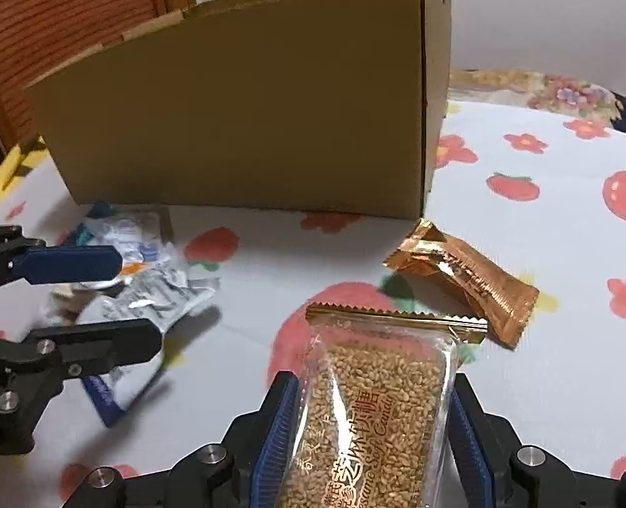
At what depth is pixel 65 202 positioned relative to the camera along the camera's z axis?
0.320 meters

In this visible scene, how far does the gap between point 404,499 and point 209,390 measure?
94 millimetres

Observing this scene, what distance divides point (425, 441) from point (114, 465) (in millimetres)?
126

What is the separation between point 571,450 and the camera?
10.0cm

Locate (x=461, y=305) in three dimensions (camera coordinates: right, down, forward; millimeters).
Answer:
(64, 22, 158)

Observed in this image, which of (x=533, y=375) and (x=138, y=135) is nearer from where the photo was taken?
(x=533, y=375)

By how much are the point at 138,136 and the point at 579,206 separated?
0.282 m

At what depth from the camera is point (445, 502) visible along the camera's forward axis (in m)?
0.100

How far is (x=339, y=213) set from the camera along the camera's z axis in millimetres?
222

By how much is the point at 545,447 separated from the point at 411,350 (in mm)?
63

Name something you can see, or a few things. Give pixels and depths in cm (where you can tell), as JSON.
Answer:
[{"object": "copper foil wrapper", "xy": [461, 275], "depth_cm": 15.1}, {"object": "clear sesame candy packet", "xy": [361, 443]}]

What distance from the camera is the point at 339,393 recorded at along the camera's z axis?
0.369ft

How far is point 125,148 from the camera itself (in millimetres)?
236

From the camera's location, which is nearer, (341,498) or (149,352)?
(341,498)

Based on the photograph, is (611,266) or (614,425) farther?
(611,266)

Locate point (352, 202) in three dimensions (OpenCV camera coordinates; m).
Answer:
(0.021, -0.029, 0.212)

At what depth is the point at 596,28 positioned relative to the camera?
1317 millimetres

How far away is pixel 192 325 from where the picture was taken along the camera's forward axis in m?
0.178
